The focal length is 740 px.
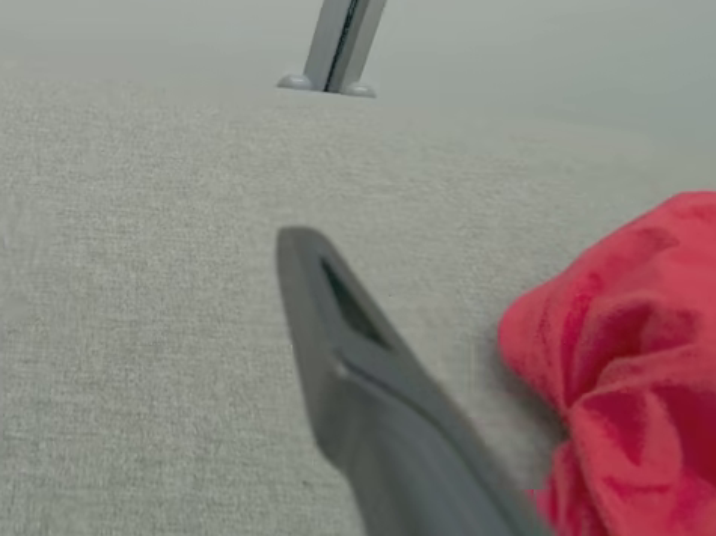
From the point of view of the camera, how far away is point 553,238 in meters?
0.382

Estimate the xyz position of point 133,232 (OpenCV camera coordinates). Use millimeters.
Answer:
(-90, -14, 292)

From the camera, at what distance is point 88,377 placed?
0.750ft

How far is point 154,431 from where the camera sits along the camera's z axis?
223 millimetres

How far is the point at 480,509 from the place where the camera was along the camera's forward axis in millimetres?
70

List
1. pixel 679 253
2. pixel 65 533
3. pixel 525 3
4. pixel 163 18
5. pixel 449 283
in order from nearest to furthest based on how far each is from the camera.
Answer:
pixel 65 533
pixel 679 253
pixel 449 283
pixel 163 18
pixel 525 3

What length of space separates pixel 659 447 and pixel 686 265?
0.060 m

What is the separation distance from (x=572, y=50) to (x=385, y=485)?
90.1 centimetres

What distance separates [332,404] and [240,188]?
0.874 feet

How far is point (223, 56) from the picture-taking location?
79.8 cm

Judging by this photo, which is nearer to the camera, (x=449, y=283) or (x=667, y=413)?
(x=667, y=413)

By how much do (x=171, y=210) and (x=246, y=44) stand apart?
21.10 inches

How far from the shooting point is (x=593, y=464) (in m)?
0.227

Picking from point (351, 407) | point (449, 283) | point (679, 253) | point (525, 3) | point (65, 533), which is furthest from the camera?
point (525, 3)

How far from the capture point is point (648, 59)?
937 millimetres

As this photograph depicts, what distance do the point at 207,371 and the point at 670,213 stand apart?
17.1 centimetres

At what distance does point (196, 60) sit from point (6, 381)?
62.9 cm

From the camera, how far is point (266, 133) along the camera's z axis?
405mm

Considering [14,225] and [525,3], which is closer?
[14,225]

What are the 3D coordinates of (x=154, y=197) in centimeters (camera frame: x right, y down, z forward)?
(-8.8, -3.0, 31.6)

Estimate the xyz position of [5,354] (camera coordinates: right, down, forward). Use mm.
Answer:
(-113, 30, 224)

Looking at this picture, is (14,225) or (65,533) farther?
(14,225)

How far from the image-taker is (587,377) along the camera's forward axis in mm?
254
